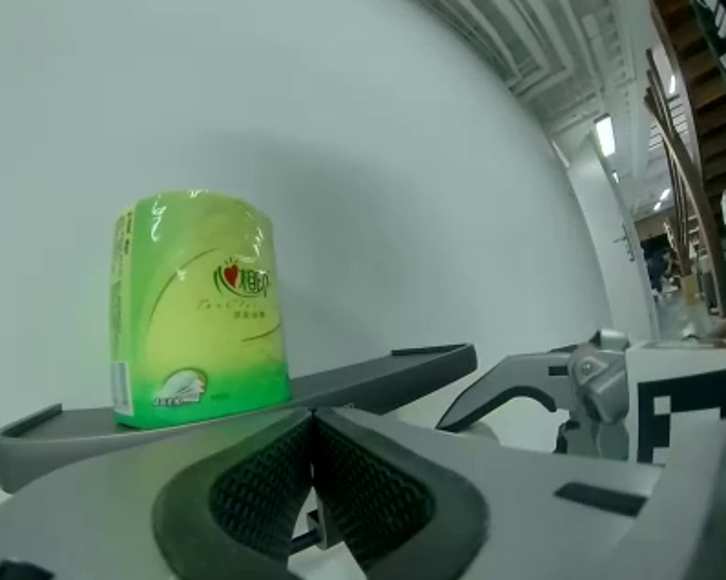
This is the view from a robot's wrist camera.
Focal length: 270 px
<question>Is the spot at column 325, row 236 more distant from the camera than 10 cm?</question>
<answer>Yes.</answer>
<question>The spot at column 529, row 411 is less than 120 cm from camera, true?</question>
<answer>Yes.</answer>
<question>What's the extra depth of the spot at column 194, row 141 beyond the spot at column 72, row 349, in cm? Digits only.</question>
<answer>8.1</answer>
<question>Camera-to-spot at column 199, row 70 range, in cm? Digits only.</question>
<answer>20.9</answer>
